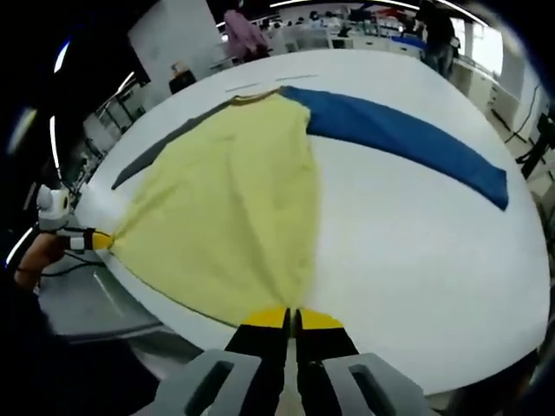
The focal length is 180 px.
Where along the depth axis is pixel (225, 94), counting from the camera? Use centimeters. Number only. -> 43.6
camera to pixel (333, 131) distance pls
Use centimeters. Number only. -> 20.6
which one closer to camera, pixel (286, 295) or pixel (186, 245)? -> pixel (286, 295)
